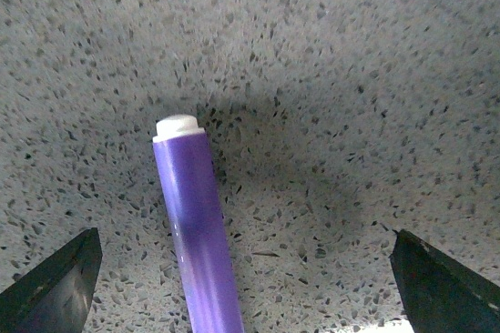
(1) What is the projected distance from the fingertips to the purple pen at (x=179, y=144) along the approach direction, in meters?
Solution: 0.012m.
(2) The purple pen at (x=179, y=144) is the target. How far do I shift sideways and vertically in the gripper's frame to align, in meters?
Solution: Left: 0.017m, then up: 0.026m.
